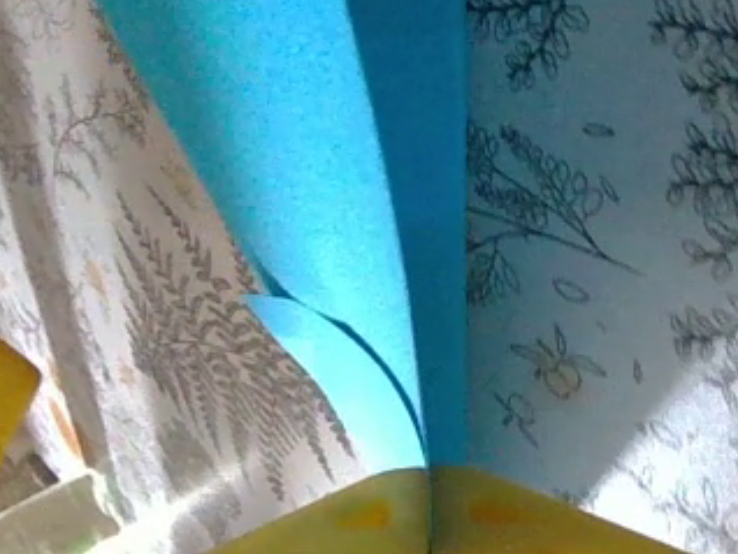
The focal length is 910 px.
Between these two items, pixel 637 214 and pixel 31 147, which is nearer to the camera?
pixel 637 214

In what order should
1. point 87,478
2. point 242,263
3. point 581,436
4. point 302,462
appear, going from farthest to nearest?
1. point 87,478
2. point 302,462
3. point 242,263
4. point 581,436

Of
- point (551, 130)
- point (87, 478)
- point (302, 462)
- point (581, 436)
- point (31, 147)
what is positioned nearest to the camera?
point (551, 130)

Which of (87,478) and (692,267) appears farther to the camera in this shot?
(87,478)

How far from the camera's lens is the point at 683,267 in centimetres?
11.3

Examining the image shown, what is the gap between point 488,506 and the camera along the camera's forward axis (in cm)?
8.3

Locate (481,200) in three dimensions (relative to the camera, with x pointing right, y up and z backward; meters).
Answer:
(0.018, 0.012, -0.140)

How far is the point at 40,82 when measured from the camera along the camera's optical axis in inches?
12.13

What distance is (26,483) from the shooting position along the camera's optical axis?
74.1 cm

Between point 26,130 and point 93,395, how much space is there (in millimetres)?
144

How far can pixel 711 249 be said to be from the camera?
0.108m

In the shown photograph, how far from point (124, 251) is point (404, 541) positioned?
24.6cm

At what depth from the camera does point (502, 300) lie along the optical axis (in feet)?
0.481

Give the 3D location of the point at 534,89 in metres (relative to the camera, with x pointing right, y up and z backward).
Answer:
(0.023, 0.026, -0.120)

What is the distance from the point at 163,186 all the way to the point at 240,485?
0.107 m

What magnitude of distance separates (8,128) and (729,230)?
1.084 ft

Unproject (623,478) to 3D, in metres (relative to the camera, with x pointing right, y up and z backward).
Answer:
(0.039, -0.031, -0.141)

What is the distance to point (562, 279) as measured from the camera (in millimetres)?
132

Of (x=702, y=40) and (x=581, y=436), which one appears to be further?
(x=581, y=436)

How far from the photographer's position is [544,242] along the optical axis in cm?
13.3

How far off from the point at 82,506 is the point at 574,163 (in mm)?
443

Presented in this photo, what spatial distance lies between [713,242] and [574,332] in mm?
33

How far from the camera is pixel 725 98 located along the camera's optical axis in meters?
0.097
